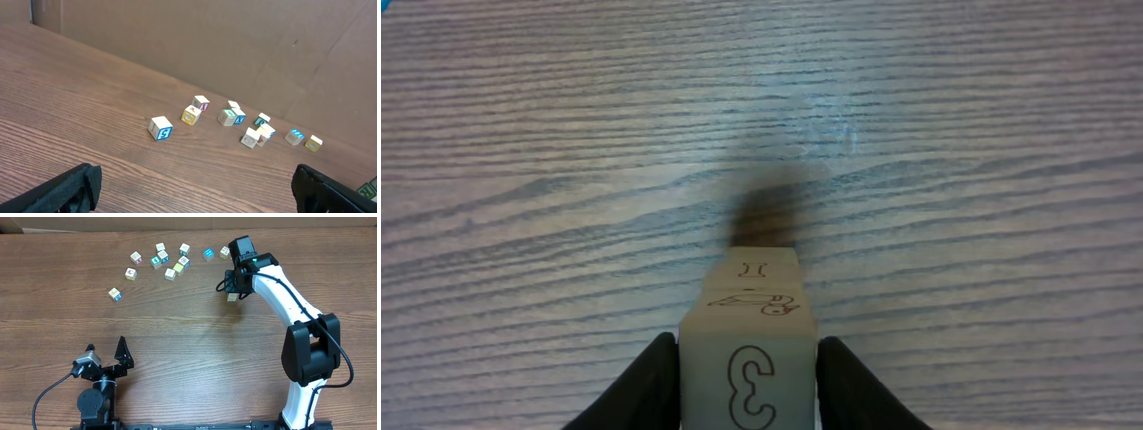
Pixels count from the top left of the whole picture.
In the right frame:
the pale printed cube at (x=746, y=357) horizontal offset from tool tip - Left: 0.2 cm
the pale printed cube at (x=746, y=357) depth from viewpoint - 8.4 cm
